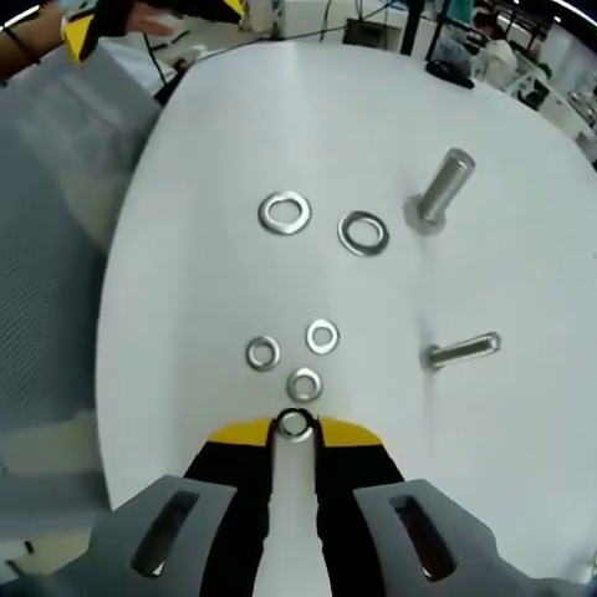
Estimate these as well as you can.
how wide the small washer near [259, 342] is (centimeters)?

1.9

Checking: how far is the small washer near [259, 342] from my camera right now (centimeters)?

15.0

